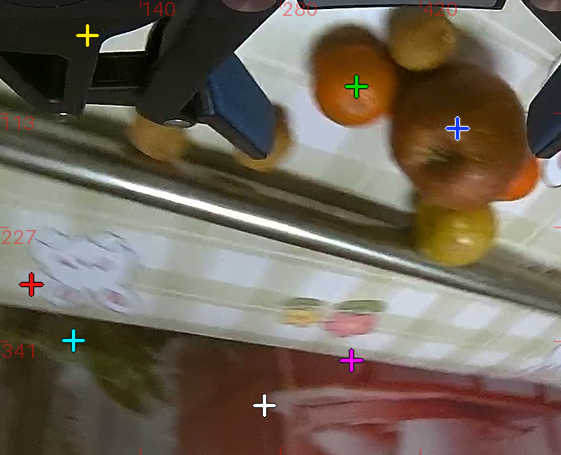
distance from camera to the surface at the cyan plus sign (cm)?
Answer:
about 58.5 centimetres
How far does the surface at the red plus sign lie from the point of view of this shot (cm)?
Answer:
about 36.3 centimetres
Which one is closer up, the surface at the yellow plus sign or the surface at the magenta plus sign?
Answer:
the surface at the yellow plus sign
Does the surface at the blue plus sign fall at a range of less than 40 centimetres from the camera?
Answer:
yes
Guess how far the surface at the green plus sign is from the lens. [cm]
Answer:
about 22.0 centimetres
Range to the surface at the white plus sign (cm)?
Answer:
about 61.0 centimetres
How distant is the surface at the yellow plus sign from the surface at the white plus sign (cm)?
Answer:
about 59.0 centimetres
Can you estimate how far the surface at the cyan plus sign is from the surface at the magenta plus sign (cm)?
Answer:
about 35.8 centimetres
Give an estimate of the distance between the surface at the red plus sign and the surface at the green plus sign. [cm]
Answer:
about 28.2 centimetres
